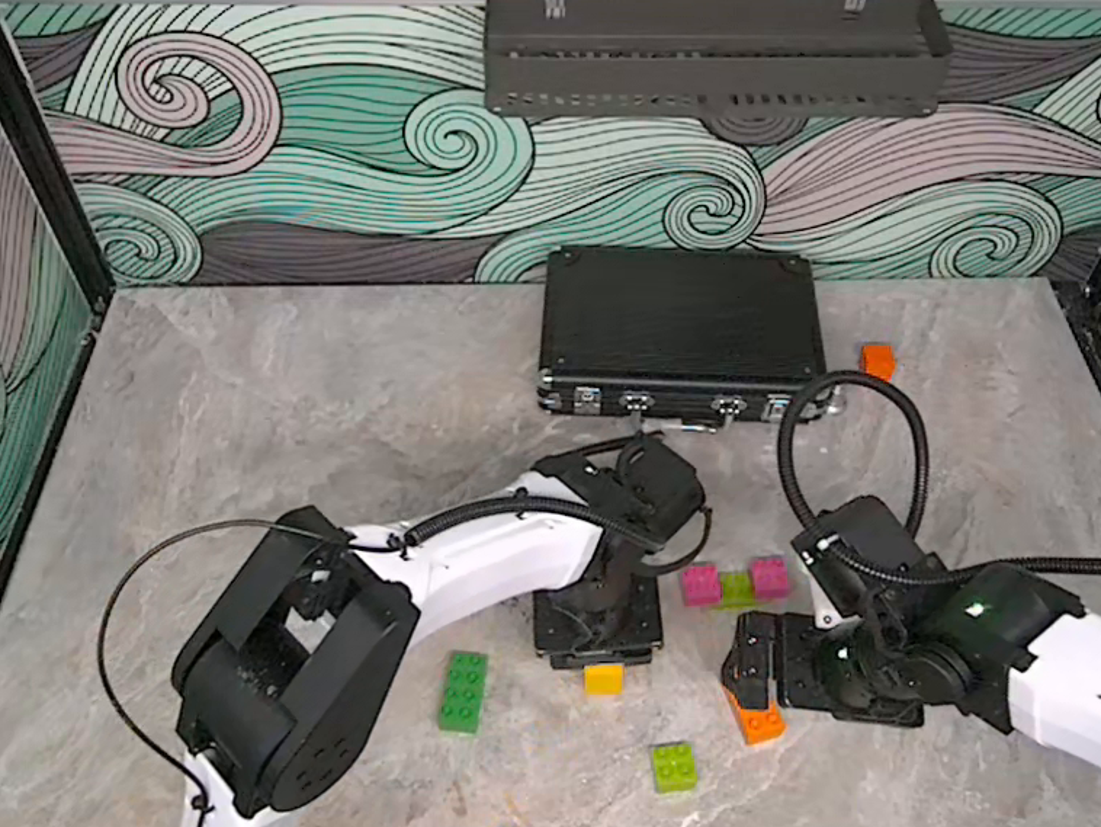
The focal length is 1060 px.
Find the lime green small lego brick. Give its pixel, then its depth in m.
(673, 766), 0.863 m
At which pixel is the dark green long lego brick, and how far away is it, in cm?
(466, 683), 91.1 cm
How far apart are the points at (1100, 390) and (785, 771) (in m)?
0.579
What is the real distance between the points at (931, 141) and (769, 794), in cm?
68.9
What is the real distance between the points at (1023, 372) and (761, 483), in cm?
34.0
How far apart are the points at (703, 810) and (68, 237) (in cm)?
90.4
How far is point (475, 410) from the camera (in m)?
1.128
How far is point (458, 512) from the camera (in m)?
0.589
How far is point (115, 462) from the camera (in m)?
1.084
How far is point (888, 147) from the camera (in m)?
1.139
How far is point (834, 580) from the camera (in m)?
0.663
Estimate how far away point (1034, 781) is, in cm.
87.3
